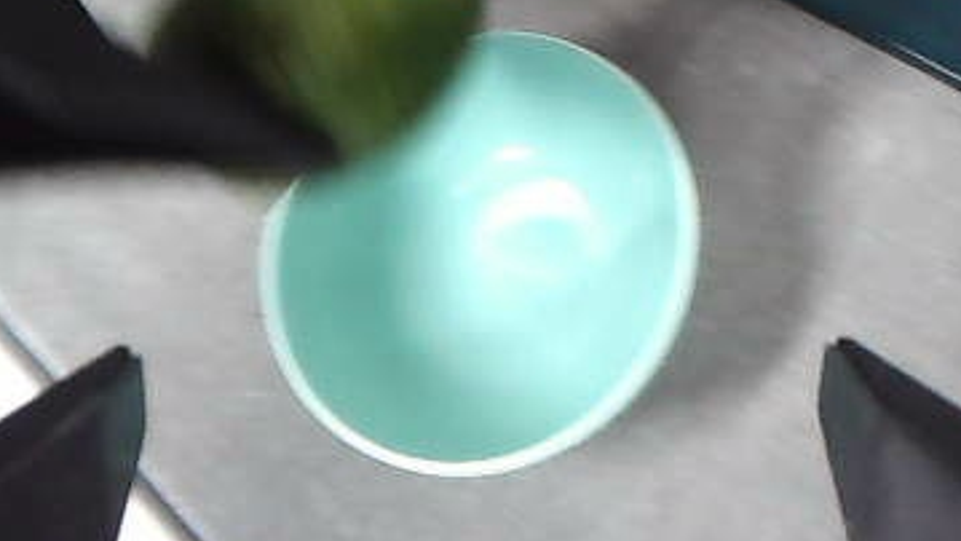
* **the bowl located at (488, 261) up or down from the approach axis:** down
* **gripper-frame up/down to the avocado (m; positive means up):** +0.006
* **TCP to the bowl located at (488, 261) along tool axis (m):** 0.225
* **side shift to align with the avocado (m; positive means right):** -0.028
